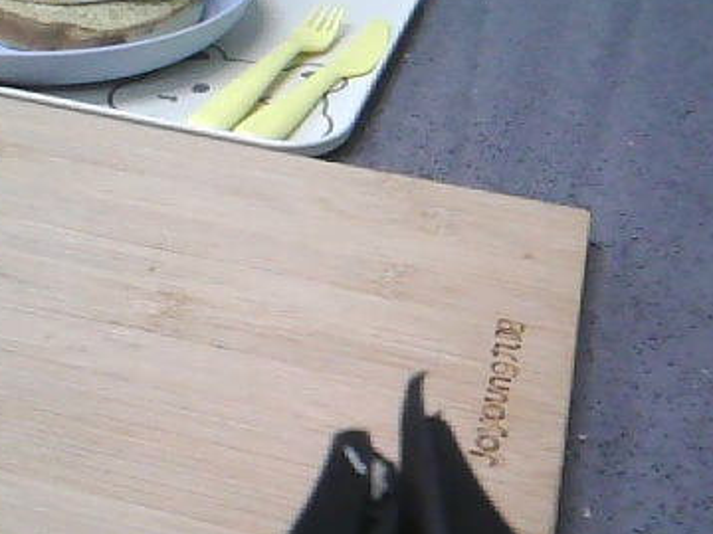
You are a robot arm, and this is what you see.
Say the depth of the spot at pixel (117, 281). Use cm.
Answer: 35.9 centimetres
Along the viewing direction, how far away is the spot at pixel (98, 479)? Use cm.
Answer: 28.8 centimetres
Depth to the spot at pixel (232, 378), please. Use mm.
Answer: 323 millimetres
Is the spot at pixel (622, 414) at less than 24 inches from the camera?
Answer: yes
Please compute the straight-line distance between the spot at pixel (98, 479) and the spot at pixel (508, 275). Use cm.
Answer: 17.0 centimetres
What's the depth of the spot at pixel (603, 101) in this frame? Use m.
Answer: 0.537 metres
